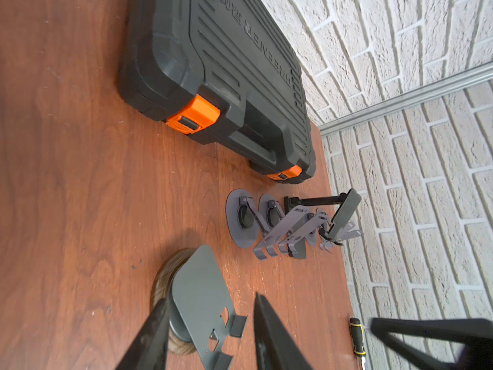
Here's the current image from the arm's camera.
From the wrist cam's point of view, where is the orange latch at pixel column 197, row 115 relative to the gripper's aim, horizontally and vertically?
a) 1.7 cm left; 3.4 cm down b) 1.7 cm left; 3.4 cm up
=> b)
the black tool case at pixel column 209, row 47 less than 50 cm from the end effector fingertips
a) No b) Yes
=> b)
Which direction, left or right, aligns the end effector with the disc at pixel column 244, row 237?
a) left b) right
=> b)
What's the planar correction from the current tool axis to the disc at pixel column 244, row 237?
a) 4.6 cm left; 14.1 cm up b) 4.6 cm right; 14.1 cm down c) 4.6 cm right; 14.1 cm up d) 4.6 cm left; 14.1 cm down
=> b)
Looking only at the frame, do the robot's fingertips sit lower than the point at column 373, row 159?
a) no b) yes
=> b)
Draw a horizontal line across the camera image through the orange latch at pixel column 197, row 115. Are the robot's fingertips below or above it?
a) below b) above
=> a)
